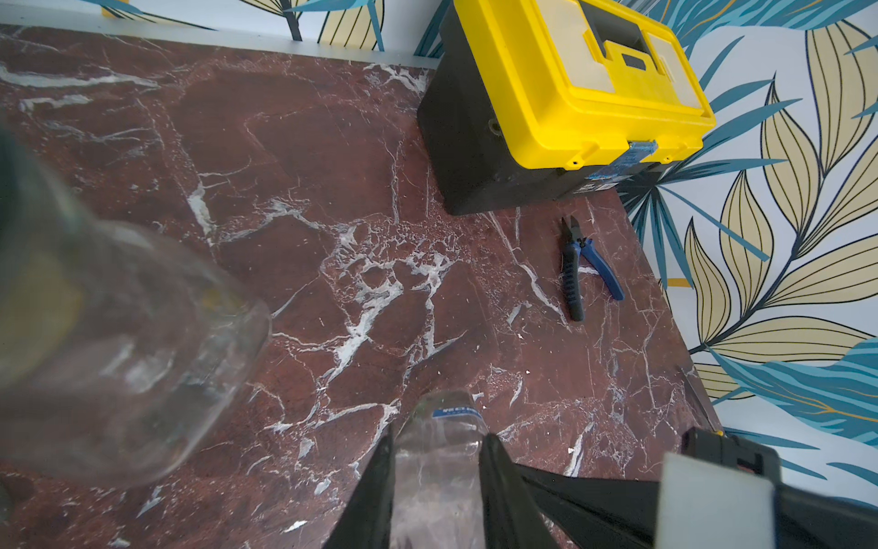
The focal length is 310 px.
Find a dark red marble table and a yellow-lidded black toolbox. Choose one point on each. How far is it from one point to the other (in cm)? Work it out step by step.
Dark red marble table: at (309, 191), depth ≈ 30.8 cm
Yellow-lidded black toolbox: at (570, 94), depth ≈ 23.8 cm
Gap in the image plane ≈ 23.7 cm
Depth gap = 30.8 - 23.8 = 7.0 cm
Distance = √(gap in the image plane² + depth gap²) = √(23.7² + 7.0²) = 24.7 cm
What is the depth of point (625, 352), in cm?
47.3
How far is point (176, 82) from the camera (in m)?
0.277
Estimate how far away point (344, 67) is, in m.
0.370
